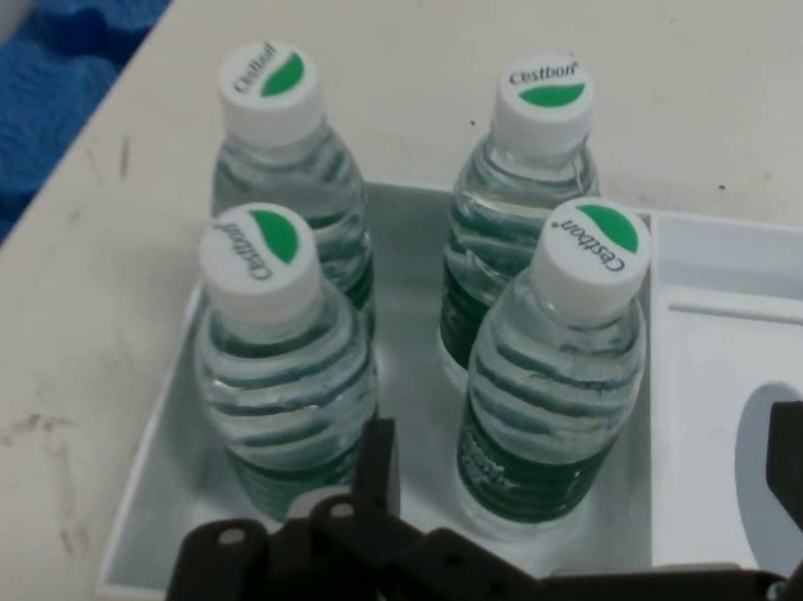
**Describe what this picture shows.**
Four small bottles of water stand in a pale tray on an off-white surface, with parts of a black gripper at the bottom and right edges.

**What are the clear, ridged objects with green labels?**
Water bottles

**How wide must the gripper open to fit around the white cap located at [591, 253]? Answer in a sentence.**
A gripper closing on the white cap located at [591, 253] needs an opening of about 3.0 cm.

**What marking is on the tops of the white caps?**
Each cap has a green leaf-like shape and the brand name C'estbon printed on it.

